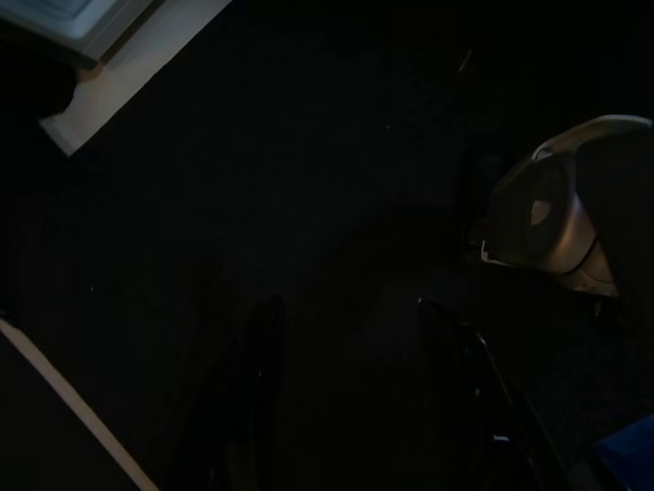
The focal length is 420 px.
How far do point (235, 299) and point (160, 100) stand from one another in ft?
1.002

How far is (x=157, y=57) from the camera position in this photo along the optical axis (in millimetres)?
588

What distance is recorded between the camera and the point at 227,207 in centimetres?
59.7

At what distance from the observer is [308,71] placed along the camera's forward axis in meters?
0.569

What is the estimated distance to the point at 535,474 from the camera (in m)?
0.065

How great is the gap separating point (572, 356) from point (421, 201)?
283 millimetres

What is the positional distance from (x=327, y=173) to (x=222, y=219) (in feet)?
0.541

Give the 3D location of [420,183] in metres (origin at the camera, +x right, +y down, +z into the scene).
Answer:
(0.121, -0.082, 0.562)

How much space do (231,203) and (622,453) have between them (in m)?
0.627

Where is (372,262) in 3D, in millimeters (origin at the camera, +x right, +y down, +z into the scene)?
(58, 25, 579)

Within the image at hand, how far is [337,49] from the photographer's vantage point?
1.842 ft

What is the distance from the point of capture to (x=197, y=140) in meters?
0.596

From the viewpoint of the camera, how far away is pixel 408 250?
0.571 meters

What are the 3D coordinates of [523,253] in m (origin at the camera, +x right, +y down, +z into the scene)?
(0.123, 0.006, 0.265)

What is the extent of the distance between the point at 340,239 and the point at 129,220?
0.313 metres

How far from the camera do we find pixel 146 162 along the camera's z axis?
1.984ft

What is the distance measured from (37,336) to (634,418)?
2.775 ft

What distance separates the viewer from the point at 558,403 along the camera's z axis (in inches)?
21.56
